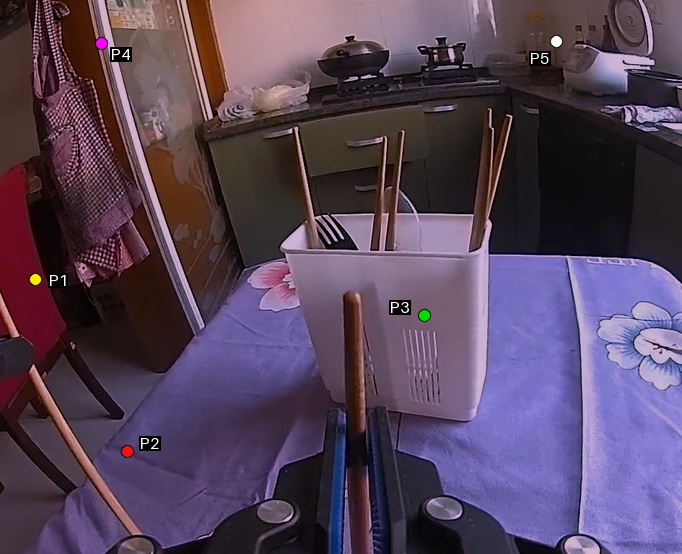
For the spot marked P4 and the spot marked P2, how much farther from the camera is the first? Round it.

Depth difference is 63cm.

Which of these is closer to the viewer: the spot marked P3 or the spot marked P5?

The spot marked P3 is nearer the lens.

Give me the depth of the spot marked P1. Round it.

Its depth is about 115cm.

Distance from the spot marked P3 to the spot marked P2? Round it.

31cm or so.

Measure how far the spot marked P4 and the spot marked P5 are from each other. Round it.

~209cm

